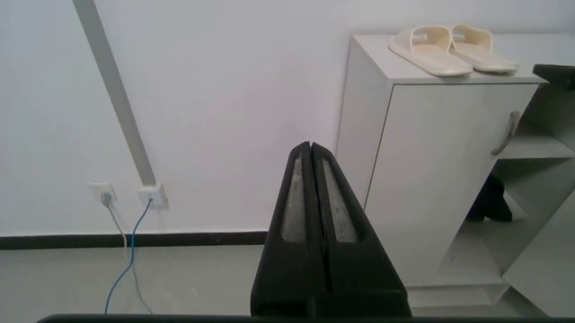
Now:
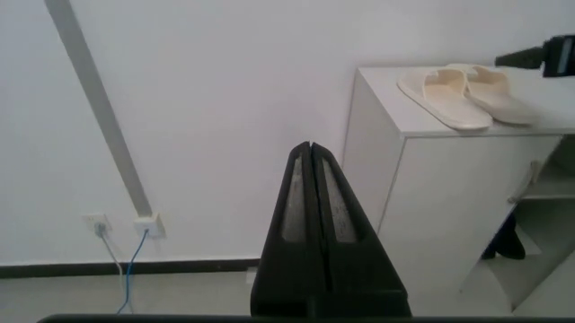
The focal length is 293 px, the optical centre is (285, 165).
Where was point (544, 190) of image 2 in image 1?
[527, 151]
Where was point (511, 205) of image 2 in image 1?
[494, 158]
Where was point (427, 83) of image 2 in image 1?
[415, 41]
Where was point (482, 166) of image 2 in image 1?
[465, 115]
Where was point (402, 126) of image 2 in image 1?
[391, 73]
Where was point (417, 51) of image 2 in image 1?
[408, 20]
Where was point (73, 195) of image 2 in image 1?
[80, 163]
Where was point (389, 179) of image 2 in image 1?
[380, 128]
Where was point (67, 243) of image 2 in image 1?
[74, 214]
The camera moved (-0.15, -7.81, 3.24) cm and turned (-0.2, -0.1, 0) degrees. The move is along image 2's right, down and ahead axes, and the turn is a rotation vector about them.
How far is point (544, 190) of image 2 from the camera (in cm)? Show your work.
Same point in image 1: (527, 151)
Lens distortion: small
Without the rotation = (527, 151) rotated by (0.2, 0.1, 0) degrees = (528, 150)
Parallax in y = 150 − 190 = -40 px
Pixels from centre = 150 − 165 = -15 px
Depth = (focal length × move down − pixels from centre × move ahead) ÷ parallax = (293 × (-7.81) − (-15) × 3.24) ÷ (-40) = (-2288.33 − (-48.6)) ÷ (-40) = -2239.73 ÷ (-40) = 56.0 cm
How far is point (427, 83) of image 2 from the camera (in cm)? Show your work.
Same point in image 1: (415, 41)
Lens distortion: small
Without the rotation = (415, 41) rotated by (0.2, 0.1, 0) degrees = (416, 40)
Parallax in y = 40 − 83 = -43 px
Pixels from centre = 40 − 165 = -125 px
Depth = (focal length × move down − pixels from centre × move ahead) ÷ parallax = (293 × (-7.81) − (-125) × 3.24) ÷ (-43) = (-2288.33 − (-405)) ÷ (-43) = -1883.33 ÷ (-43) = 43.8 cm
